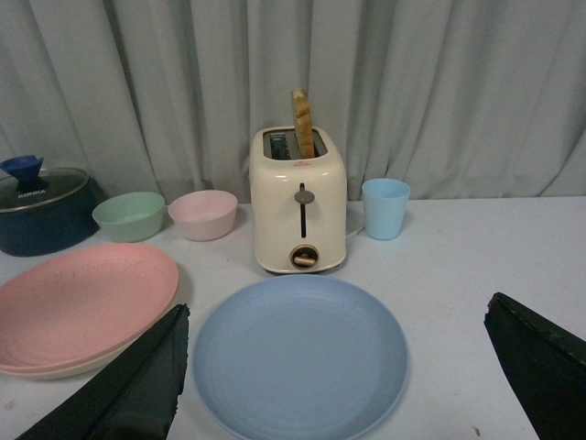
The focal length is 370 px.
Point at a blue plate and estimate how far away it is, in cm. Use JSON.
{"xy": [301, 356], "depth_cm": 39.3}
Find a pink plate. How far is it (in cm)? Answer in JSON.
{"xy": [83, 303], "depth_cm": 47.2}
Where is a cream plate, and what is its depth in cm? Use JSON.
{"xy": [46, 371], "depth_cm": 35.6}
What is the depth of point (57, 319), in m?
0.45
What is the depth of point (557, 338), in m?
0.08
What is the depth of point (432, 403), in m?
0.35
